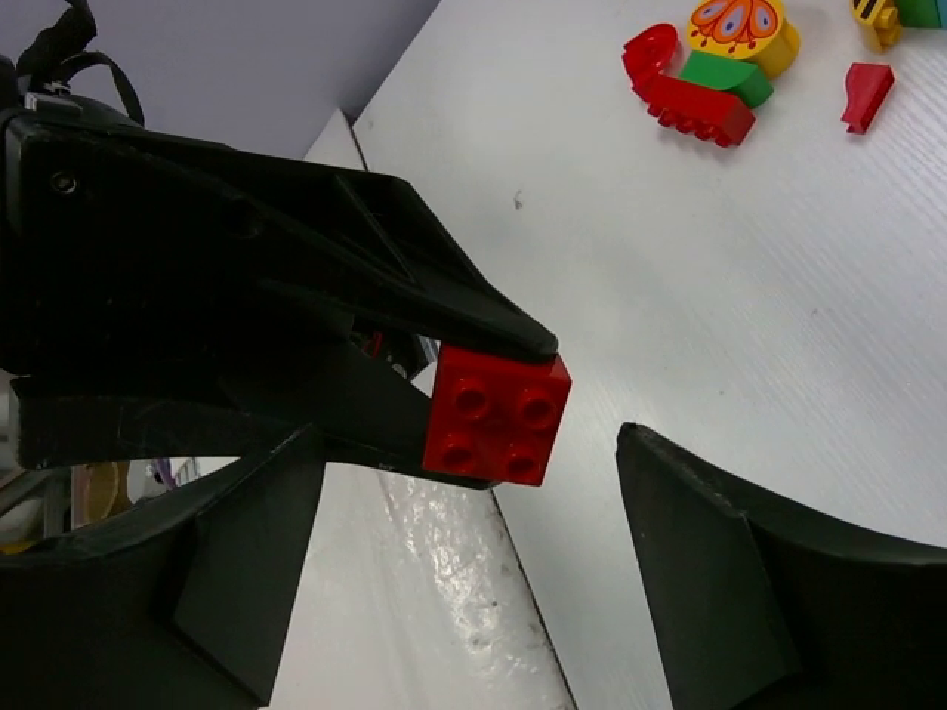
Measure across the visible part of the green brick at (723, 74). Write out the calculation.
Physical size ≈ 5.5 cm
Opposite edges: (688, 59), (769, 94)
Size in the image = √((769 - 688)² + (94 - 59)²) = 88 px
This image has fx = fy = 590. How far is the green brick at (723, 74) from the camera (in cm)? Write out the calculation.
Depth = focal length × physical size / size in the image = 590 × 5.5 / 88 = 36.9 cm
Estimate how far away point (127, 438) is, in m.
0.146
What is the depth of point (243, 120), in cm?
70.1
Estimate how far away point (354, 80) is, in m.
0.705
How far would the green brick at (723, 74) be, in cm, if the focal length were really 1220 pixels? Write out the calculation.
Depth = focal length × physical size / size in the image = 1220 × 5.5 / 88 = 76.2 cm
